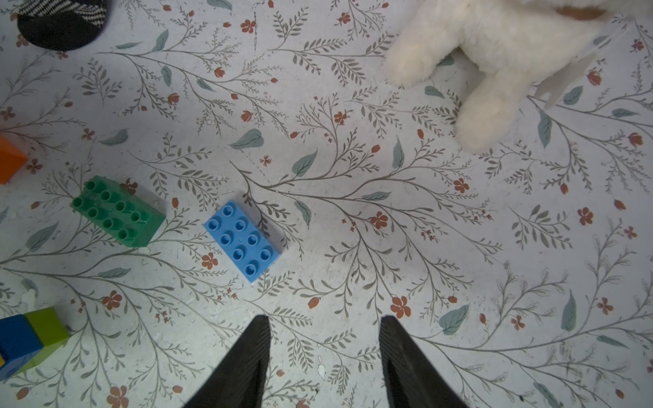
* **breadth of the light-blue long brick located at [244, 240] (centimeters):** 3
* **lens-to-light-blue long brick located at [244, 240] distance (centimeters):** 20
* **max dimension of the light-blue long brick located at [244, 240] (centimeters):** 6
